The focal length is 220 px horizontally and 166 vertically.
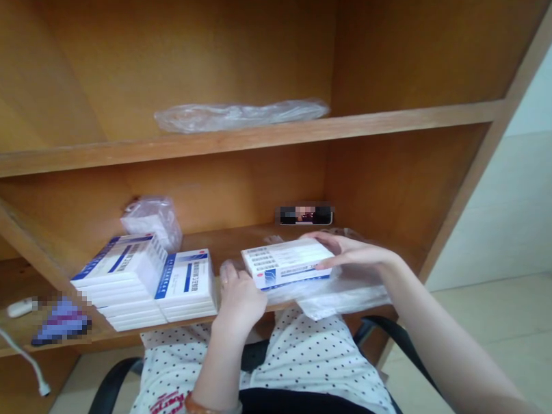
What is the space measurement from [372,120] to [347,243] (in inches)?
9.48

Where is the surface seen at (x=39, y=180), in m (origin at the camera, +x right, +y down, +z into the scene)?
(-0.283, -0.043, 0.233)

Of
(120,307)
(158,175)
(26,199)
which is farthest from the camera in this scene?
(158,175)

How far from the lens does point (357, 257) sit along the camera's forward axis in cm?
36.4

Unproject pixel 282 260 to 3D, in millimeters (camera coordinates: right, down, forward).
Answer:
(10, 118, 363)

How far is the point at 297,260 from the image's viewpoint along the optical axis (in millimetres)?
363

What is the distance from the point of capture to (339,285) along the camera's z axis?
0.396 m

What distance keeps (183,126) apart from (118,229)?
0.291m

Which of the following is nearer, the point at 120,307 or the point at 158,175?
the point at 120,307

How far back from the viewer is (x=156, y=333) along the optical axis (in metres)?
0.423

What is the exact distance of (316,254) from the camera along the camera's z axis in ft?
1.251

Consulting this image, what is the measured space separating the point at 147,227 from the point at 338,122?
418mm

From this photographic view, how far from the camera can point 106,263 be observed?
269 millimetres

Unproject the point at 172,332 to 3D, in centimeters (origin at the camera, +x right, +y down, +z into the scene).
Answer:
(-22.8, 36.9, 43.2)

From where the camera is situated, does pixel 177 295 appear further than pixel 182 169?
No

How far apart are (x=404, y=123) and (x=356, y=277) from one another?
0.325 m

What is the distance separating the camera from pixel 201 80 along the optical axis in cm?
46.9

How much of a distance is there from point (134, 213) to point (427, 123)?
48.8 cm

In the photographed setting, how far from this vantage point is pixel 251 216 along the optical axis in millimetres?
663

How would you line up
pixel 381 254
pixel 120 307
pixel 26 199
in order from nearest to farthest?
pixel 26 199, pixel 120 307, pixel 381 254

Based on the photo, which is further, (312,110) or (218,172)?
(218,172)

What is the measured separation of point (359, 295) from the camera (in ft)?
1.218

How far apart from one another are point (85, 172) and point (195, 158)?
0.827ft
